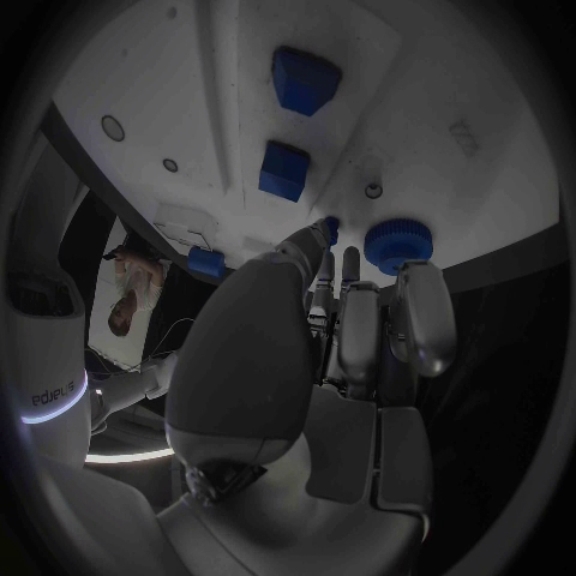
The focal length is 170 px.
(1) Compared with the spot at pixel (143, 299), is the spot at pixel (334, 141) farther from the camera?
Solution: no
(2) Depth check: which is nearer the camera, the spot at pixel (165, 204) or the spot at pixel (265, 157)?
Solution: the spot at pixel (265, 157)
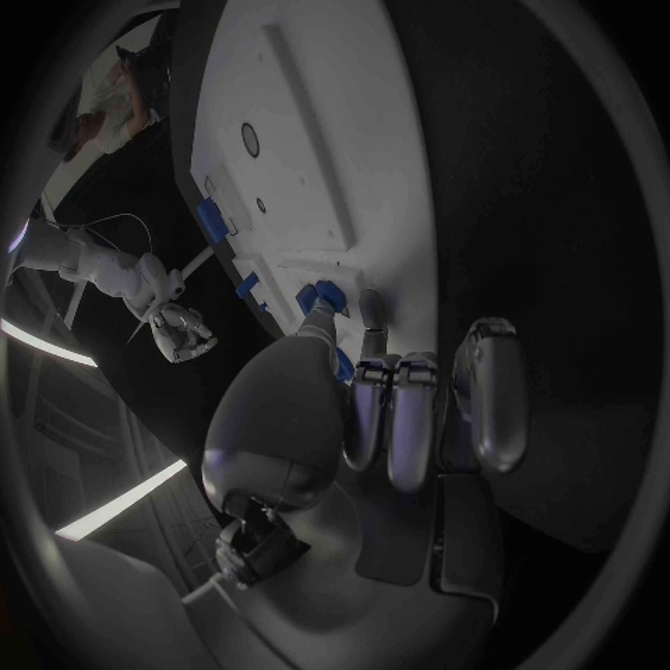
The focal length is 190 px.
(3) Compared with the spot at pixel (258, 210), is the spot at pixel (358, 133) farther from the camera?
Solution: no
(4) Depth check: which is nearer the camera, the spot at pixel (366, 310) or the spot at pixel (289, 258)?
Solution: the spot at pixel (366, 310)
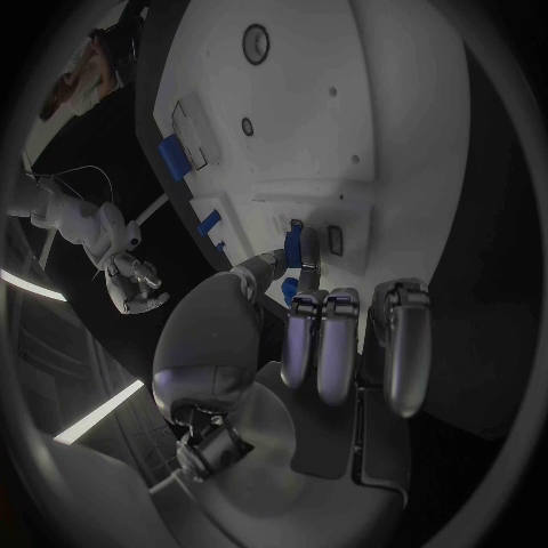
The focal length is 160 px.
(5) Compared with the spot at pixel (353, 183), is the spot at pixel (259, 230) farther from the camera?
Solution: yes
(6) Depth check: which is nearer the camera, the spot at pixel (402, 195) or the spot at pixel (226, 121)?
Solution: the spot at pixel (402, 195)
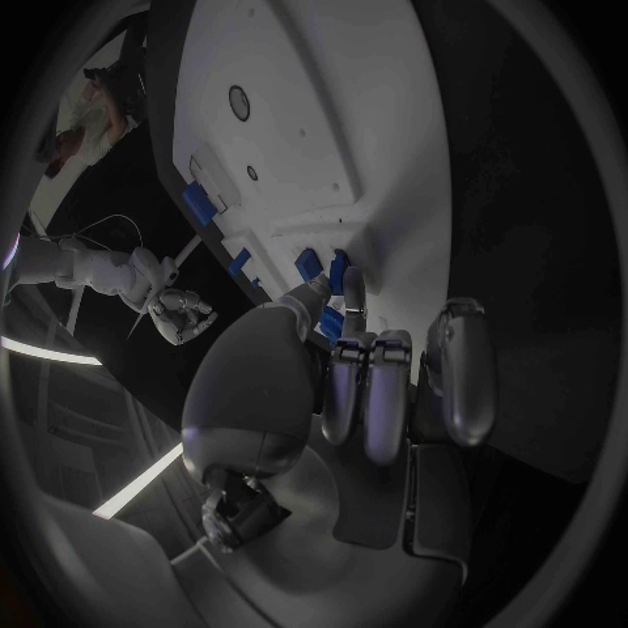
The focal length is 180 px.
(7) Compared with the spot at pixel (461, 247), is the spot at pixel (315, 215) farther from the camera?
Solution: yes
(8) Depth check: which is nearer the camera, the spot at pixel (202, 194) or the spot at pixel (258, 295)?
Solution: the spot at pixel (202, 194)
